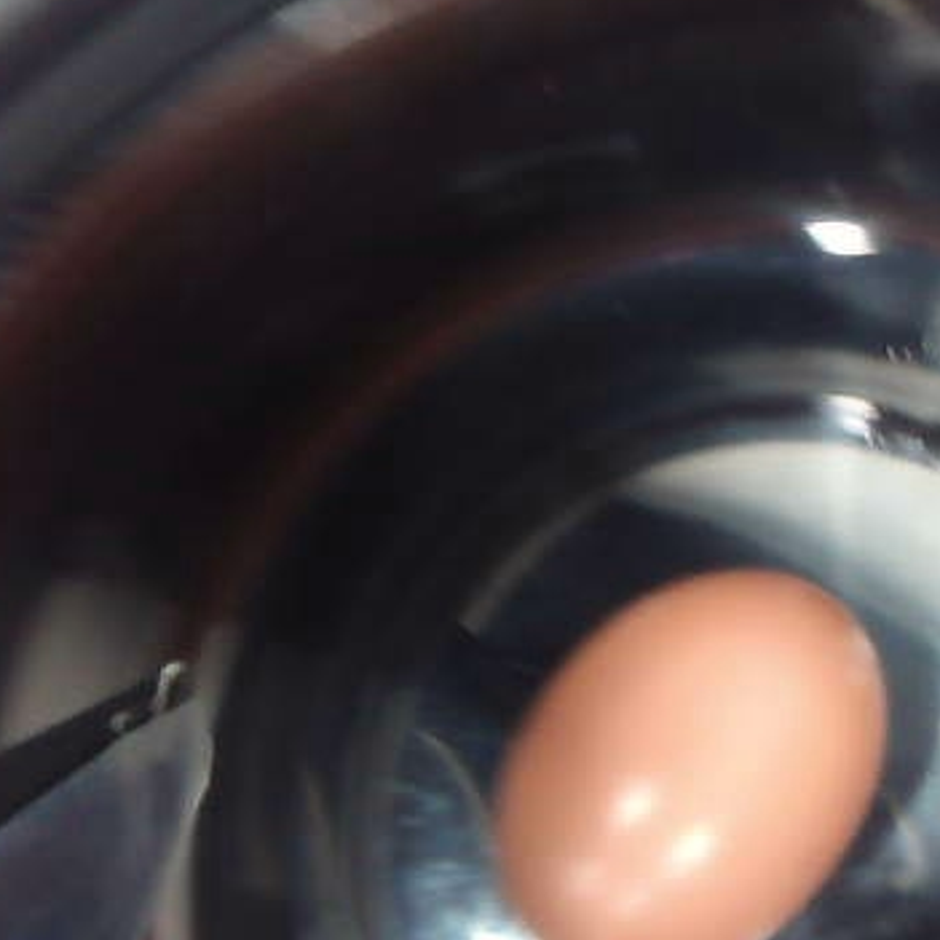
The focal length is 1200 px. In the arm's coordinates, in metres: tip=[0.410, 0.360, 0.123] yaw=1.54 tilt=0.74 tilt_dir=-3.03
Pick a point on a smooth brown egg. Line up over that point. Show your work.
Smooth brown egg: at (689, 772)
Where the gripper would land: (637, 714)
Offset right in the image ≈ 0.006 m
Offset up in the image ≈ -0.006 m
Image right, in the arm's axes = (cos(yaw), sin(yaw)) = (cos(1.54), sin(1.54)) = (0.031, 1.000)
Image up, in the arm's axes = (-sin(yaw), cos(yaw)) = (-1.000, 0.031)
Move = offset right × image right + offset up × image up = 0.006 × (0.031, 1.000) + (-0.006) × (-1.000, 0.031) = (0.006, 0.006) m
New position = tip + move = (0.410, 0.360) + (0.006, 0.006) = (0.416, 0.366) m
Length of the move = √(0.006² + 0.006²) = 0.008 m
Already lined up (within 0.02 m)? 0.008 < 0.02, so yes
